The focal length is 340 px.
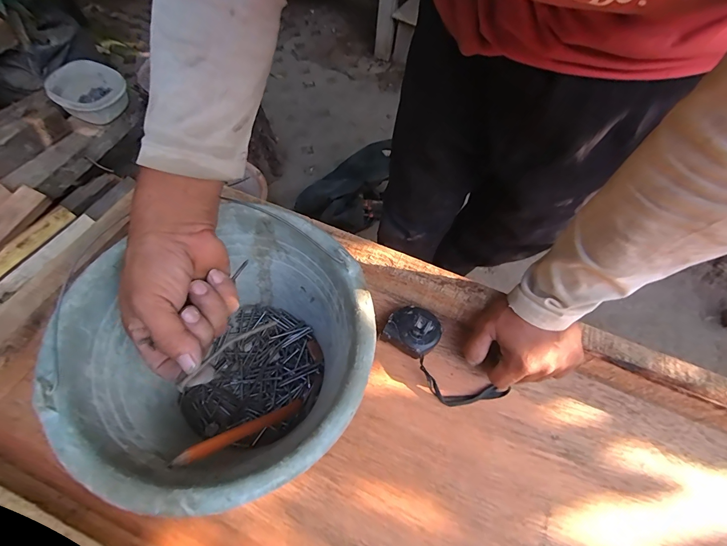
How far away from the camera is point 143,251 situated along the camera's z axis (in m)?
0.256

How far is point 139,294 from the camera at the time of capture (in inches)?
9.69

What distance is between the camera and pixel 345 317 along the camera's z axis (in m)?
0.312

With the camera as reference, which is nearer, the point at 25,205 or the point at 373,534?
the point at 373,534

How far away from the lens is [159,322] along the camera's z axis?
0.248 meters

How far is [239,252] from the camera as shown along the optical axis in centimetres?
36.5

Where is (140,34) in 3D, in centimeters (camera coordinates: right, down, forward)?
(-102.6, -109.5, 155.4)

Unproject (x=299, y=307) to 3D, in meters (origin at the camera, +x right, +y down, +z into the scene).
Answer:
(-0.078, 0.043, 0.413)

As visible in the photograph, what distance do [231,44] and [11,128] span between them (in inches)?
37.33

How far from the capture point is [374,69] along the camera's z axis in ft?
5.322

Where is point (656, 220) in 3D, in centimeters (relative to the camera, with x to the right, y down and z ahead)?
(22.0, -3.9, 25.4)

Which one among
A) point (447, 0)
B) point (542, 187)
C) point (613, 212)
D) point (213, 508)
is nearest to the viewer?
point (213, 508)

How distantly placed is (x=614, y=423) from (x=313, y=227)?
1.396 feet

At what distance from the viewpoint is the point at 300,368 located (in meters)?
0.394

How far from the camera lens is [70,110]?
904 mm

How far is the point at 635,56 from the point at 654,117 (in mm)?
118

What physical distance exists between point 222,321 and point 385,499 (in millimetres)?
251

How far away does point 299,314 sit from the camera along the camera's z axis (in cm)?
42.5

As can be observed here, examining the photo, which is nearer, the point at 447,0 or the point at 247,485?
the point at 247,485

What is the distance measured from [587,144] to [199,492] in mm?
525

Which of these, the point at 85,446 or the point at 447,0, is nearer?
the point at 85,446

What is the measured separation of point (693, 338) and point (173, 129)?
1412 mm

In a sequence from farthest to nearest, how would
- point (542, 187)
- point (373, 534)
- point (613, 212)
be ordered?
point (542, 187) → point (373, 534) → point (613, 212)
